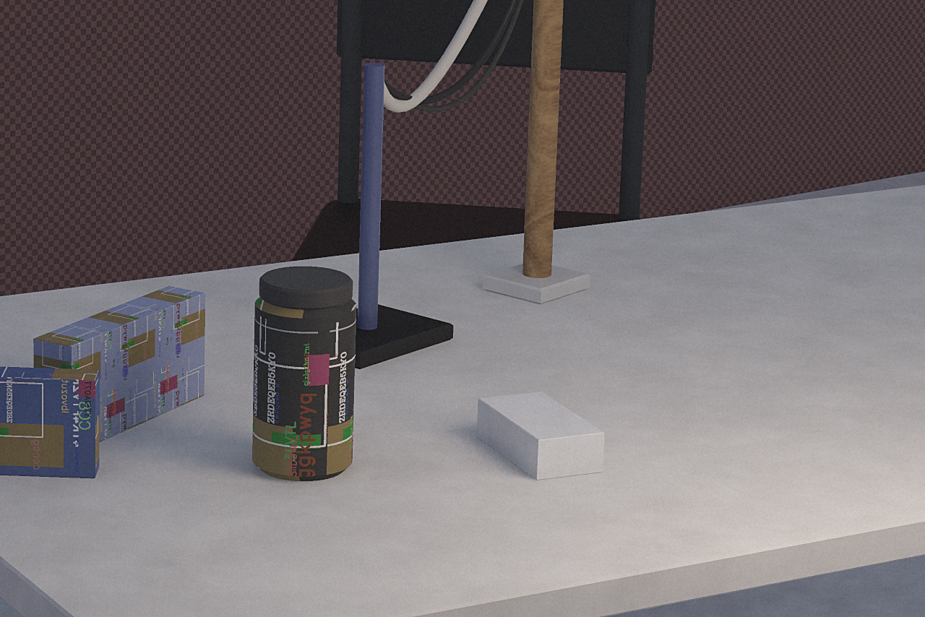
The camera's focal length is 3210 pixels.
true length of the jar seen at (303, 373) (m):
0.16
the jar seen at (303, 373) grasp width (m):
0.07
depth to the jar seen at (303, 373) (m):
2.35
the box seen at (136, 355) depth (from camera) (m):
2.48
